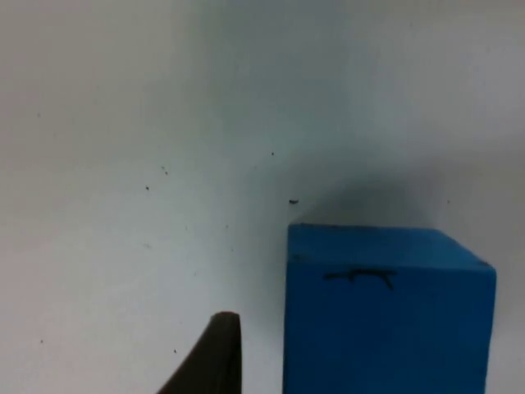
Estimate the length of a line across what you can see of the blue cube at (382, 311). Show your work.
Physical span ~ 5.0 cm
Endpoints: (285, 308), (493, 315)
Apparent span = sqrt((493 - 285)**2 + (315 - 308)**2) = 208 px
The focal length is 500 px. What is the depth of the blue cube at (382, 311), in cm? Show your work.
Depth = focal length * physical span / apparent span = 500 * 5.0 / 208 = 12.0 cm
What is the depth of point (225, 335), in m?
0.103
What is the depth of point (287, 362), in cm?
12.5
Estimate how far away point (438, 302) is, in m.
0.121
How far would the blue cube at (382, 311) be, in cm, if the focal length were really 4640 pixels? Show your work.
Depth = focal length * physical span / apparent span = 4640 * 5.0 / 208 = 111.5 cm
